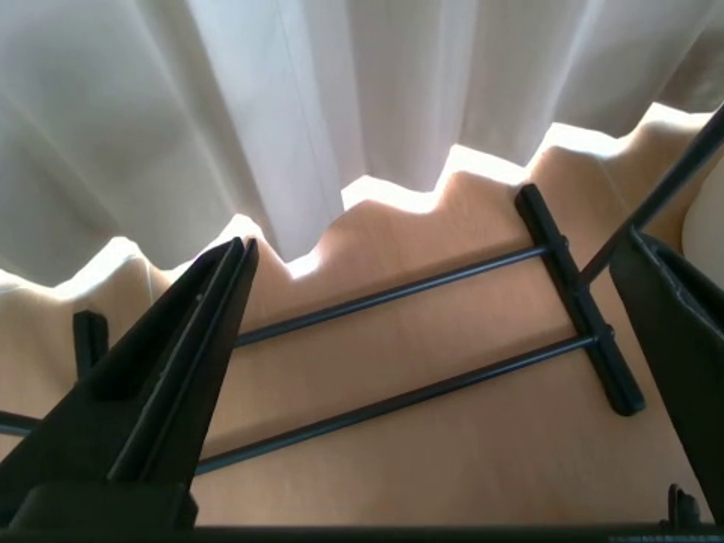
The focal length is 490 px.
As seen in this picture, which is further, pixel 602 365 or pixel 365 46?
pixel 602 365

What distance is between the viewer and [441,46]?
56.7cm

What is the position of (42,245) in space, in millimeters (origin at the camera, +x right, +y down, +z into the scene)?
(-471, -39, 768)

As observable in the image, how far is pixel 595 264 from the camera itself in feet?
2.283

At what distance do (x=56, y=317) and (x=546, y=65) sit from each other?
85.5 centimetres

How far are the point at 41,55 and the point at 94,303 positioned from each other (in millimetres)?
479

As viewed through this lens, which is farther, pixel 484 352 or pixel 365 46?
pixel 484 352

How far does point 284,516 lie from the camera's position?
69.1cm

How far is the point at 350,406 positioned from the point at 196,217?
37.0 centimetres

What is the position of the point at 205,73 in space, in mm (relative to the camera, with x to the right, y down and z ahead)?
(-138, -177, 452)

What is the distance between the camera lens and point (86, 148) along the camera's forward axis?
1.883ft

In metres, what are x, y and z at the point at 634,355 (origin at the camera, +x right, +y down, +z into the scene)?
(0.427, 0.131, 0.745)

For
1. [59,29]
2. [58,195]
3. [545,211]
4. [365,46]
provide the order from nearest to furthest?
[59,29]
[365,46]
[58,195]
[545,211]

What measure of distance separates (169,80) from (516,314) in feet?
1.927

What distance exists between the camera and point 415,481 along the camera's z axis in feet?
2.280

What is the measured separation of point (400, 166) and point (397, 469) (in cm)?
46.3

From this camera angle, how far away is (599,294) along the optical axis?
79.0 cm

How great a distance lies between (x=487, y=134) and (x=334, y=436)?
0.548 meters

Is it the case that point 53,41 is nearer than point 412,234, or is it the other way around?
point 53,41

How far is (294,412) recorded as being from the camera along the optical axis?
0.749m

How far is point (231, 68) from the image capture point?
17.61 inches

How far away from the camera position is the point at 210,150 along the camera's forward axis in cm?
67.5

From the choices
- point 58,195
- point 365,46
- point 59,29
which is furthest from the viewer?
point 58,195
